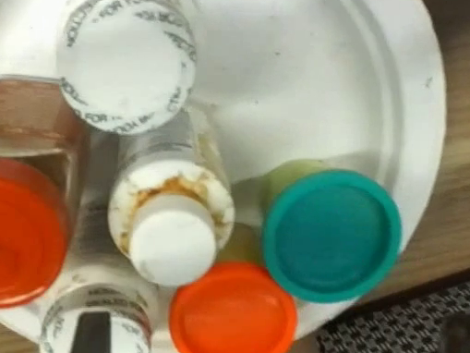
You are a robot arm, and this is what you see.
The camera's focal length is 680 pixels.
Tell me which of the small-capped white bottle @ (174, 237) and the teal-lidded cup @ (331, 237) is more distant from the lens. the teal-lidded cup
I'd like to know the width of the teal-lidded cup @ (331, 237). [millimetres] approx. 50 mm
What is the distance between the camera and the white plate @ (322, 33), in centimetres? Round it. approx. 26 cm
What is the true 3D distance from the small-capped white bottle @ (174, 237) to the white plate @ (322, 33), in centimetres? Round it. approx. 12 cm
